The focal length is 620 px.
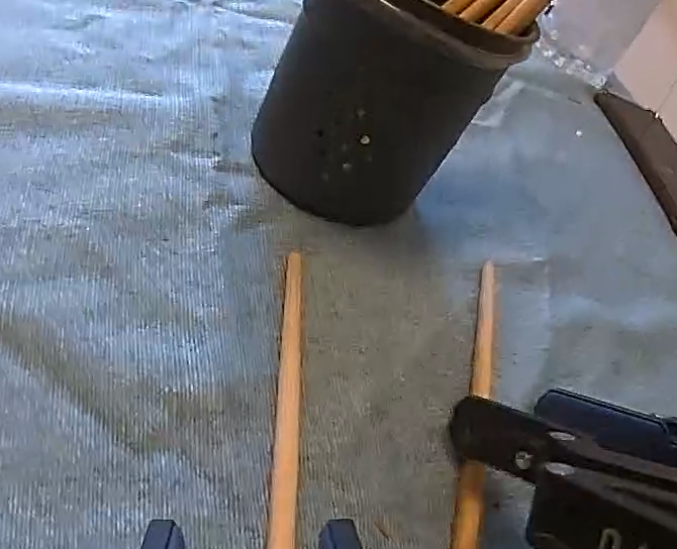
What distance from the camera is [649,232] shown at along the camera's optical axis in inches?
14.60

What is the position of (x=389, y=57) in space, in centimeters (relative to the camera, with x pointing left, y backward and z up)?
(-1.8, -19.2, 7.1)

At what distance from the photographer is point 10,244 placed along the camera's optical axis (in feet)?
0.600

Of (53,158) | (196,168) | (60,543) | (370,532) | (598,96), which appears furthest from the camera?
(598,96)

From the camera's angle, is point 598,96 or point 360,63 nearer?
point 360,63

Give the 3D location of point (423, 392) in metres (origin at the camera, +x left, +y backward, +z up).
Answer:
(-0.030, -0.211, -0.040)

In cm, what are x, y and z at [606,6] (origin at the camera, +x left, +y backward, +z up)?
(-23.0, -45.8, 23.3)

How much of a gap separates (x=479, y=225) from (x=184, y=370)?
0.165 m

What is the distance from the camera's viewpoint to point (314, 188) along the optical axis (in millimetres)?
238

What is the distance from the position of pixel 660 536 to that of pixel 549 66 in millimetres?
460

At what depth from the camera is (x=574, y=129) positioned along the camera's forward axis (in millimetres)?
417

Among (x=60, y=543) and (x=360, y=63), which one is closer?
(x=60, y=543)

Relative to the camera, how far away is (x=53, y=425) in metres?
0.152

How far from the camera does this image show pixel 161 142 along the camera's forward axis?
0.786 feet

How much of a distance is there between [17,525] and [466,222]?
0.225 metres

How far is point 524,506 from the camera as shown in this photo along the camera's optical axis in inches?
7.77

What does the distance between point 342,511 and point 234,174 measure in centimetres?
13.7

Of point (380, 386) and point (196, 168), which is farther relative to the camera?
point (196, 168)

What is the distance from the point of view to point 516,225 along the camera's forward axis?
302mm

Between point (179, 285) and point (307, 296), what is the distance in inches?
1.78

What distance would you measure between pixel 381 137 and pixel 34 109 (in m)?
0.139

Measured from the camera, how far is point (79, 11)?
0.287 meters

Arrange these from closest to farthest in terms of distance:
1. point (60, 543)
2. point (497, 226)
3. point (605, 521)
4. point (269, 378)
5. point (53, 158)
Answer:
point (605, 521), point (60, 543), point (269, 378), point (53, 158), point (497, 226)
